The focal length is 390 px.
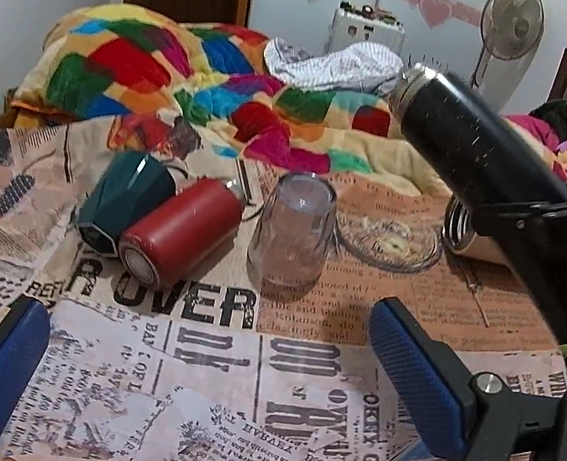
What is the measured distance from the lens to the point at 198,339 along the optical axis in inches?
11.50

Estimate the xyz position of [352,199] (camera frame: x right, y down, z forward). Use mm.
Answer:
(108, -47, 595)

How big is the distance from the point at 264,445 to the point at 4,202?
487mm

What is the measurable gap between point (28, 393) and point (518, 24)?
2113 mm

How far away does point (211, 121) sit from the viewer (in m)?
0.765

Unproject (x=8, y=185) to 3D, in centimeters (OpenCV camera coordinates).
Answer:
(-44.1, -6.6, 50.5)

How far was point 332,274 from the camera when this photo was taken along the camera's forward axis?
372 millimetres

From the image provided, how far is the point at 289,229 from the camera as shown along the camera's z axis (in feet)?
1.035

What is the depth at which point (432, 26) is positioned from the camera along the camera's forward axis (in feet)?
6.334

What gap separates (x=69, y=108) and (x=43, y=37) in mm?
1428

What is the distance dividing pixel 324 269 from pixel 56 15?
211.2cm

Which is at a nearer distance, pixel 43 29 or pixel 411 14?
pixel 43 29

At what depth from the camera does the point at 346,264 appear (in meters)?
0.385

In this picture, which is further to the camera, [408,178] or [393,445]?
[408,178]

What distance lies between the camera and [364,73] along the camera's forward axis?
0.952 metres

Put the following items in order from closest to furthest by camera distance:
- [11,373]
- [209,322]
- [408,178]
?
[11,373] < [209,322] < [408,178]

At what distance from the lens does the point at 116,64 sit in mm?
645
